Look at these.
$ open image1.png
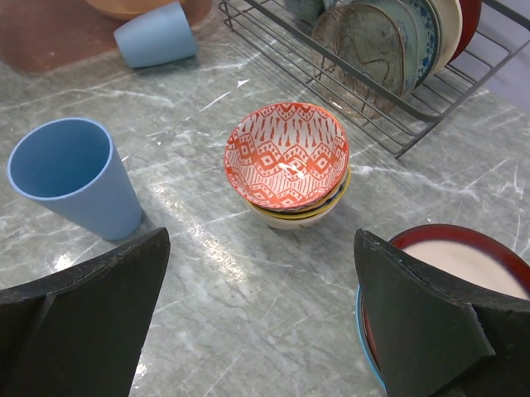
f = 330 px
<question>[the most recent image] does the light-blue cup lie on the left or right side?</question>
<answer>left</answer>
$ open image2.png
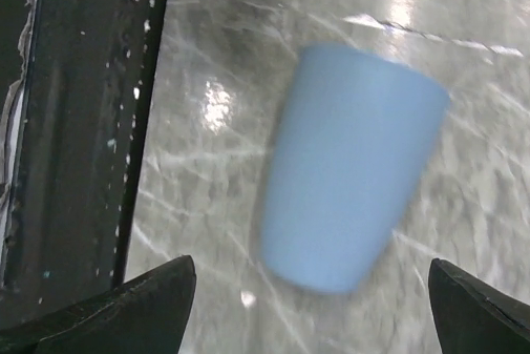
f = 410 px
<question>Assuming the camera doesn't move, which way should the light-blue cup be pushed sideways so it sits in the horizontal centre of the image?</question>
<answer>left</answer>
